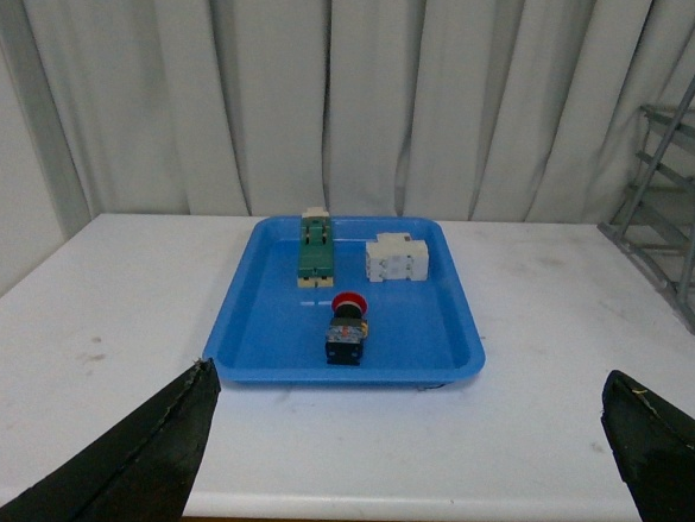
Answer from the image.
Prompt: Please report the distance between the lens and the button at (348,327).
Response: 47.2 cm

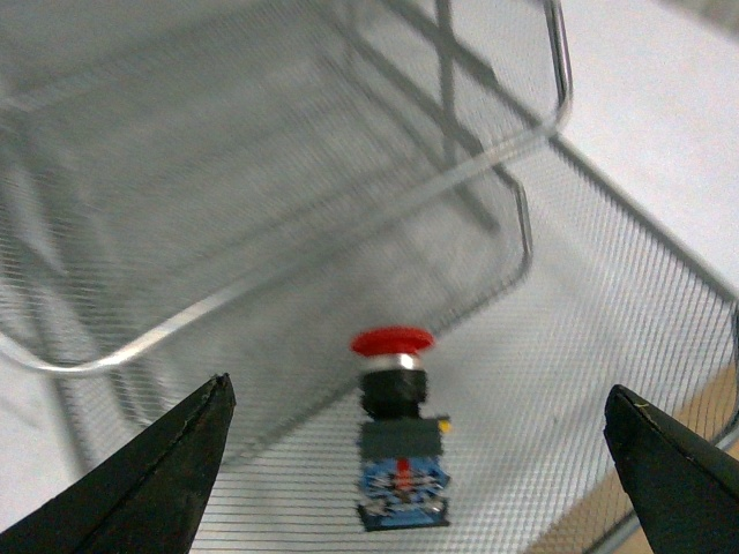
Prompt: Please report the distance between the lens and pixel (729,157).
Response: 37.1 cm

